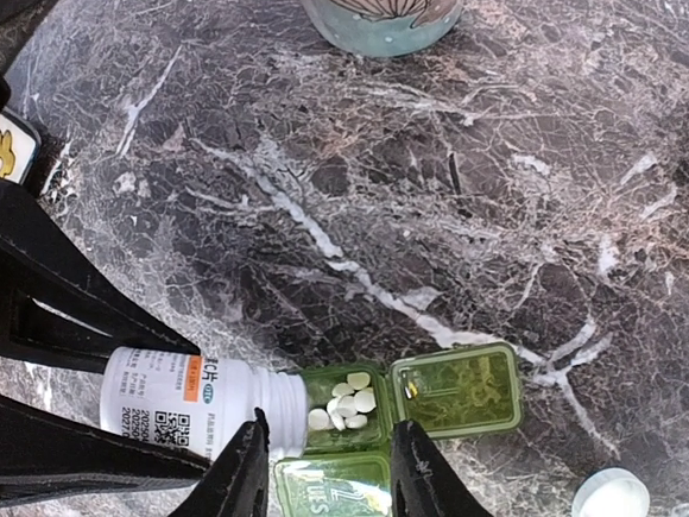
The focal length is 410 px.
Question: For moving the orange label to the white round cap at pixel (614,492), state the direction in the image: up or down.
Answer: down

Question: In the frame, is the white round cap at pixel (614,492) to the right or to the left of the white plastic pill bottle?
Answer: right

Question: Seen in the photo, is the white round cap at pixel (614,492) positioned left or right of the orange label?
Answer: right

